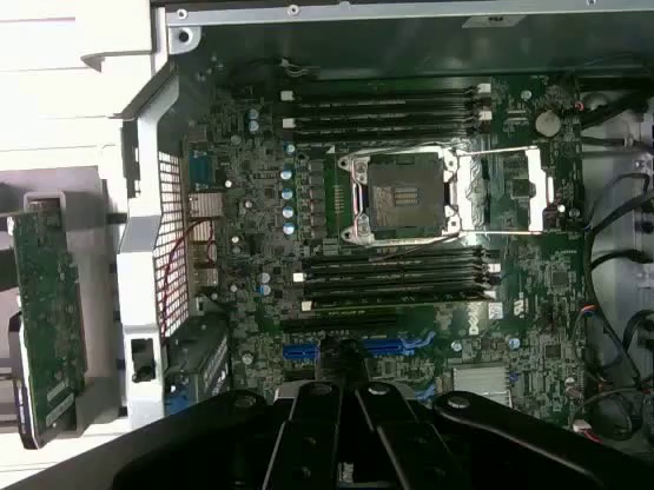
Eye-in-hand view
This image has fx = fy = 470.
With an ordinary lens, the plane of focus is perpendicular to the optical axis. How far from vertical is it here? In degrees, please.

84

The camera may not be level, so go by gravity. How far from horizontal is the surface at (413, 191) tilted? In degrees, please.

1

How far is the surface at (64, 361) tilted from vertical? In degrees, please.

4

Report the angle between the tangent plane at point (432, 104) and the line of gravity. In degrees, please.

88

